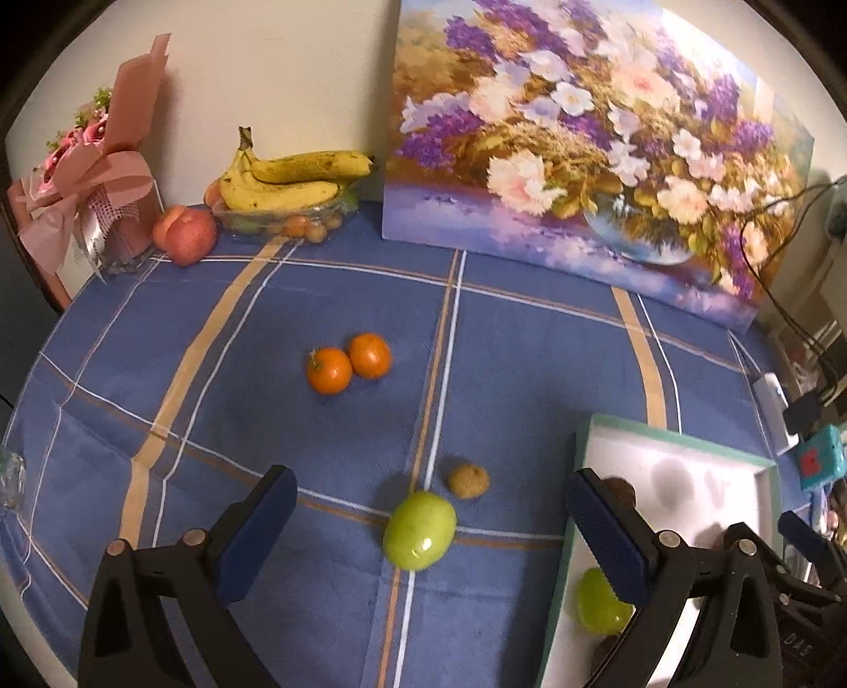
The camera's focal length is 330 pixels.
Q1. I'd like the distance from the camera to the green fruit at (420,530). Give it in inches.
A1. 6.5 in.

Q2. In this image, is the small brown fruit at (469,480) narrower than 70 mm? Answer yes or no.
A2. Yes.

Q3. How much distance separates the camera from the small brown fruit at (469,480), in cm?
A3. 19.8 cm.

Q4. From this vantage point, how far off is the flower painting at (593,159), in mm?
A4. 257 mm.

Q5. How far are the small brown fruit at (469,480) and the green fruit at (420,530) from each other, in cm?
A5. 4.8 cm.

